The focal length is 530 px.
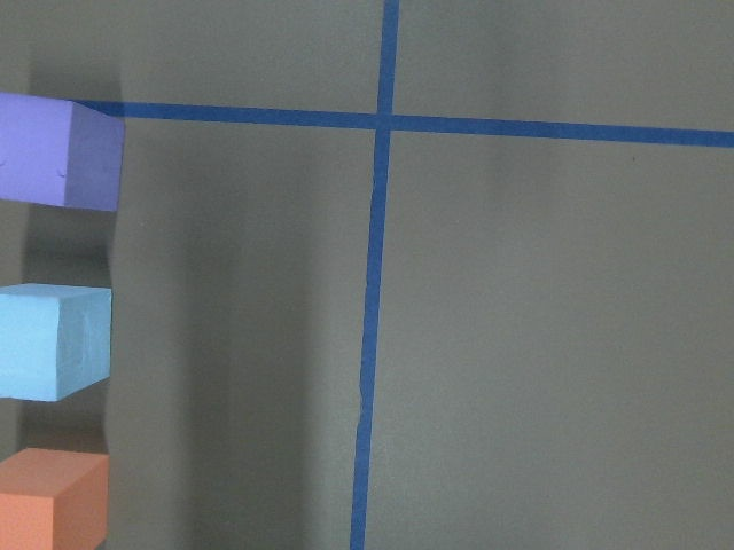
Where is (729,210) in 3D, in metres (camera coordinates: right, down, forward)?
(0.235, -0.041, 0.341)

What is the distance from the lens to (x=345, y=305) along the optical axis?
35.6cm

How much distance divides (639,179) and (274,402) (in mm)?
283

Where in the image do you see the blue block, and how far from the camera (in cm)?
(52, 342), 30.7 cm

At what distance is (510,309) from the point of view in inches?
13.84

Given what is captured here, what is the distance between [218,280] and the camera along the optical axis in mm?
359

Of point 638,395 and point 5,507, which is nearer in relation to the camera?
point 5,507

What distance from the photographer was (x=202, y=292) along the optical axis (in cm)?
36.0

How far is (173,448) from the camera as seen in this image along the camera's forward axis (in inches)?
14.49

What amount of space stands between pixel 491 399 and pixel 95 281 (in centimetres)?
28.2

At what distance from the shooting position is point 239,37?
34.8cm

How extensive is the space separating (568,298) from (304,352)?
18.0cm

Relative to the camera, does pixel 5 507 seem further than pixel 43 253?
No

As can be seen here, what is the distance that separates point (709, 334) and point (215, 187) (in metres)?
0.341

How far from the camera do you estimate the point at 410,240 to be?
35.2 centimetres

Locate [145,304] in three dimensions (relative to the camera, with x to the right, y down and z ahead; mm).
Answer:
(-152, 21, 363)

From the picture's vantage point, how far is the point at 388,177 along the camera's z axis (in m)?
0.350
